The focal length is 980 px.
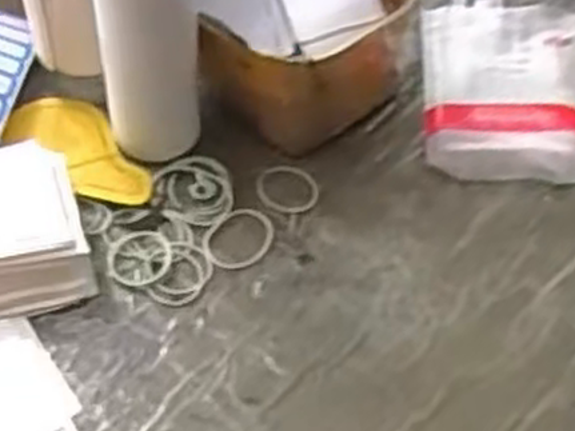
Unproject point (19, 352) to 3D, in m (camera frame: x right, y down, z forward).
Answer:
(-0.165, 0.084, 0.586)

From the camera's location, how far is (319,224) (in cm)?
67.3

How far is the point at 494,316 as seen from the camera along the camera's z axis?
24.80 inches

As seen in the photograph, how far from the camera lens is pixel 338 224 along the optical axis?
26.54 inches

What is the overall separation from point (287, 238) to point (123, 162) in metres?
0.128

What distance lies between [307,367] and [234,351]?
1.85 inches

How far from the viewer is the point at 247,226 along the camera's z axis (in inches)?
26.40

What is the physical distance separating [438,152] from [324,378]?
0.190 metres

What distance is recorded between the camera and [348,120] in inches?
27.87

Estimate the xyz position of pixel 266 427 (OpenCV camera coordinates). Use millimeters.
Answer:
(-13, 127, 575)

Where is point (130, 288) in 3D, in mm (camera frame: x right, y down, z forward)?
(-103, 48, 633)

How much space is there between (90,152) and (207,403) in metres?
0.208

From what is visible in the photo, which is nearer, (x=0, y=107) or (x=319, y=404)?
(x=319, y=404)

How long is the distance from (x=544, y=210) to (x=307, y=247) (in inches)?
6.51

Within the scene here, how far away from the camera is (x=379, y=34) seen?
662 mm

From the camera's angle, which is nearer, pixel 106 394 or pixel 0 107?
pixel 106 394

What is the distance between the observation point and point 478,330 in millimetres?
622

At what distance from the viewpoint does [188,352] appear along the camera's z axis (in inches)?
23.84

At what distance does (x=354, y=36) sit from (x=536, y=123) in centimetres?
14.7

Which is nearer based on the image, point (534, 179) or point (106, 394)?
point (106, 394)

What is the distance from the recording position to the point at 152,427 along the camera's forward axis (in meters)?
0.571
